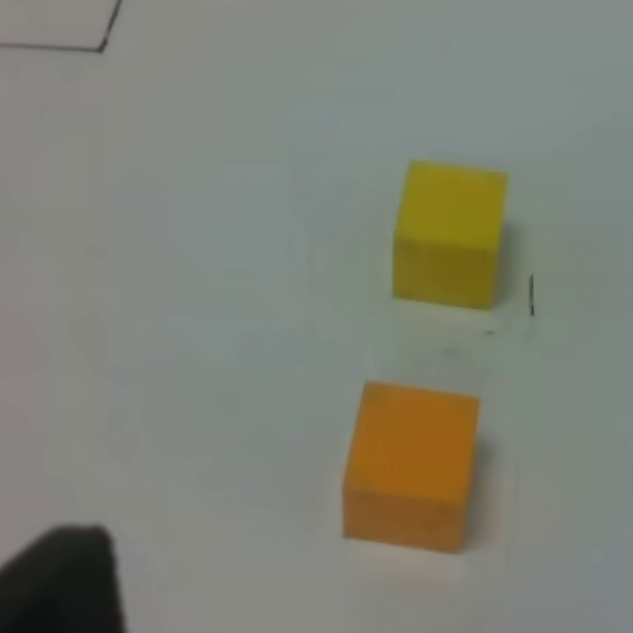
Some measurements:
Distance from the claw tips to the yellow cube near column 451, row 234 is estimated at 307 millimeters.
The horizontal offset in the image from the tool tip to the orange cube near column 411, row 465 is 11 millimeters left.
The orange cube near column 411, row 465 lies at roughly 363 millimeters from the camera.
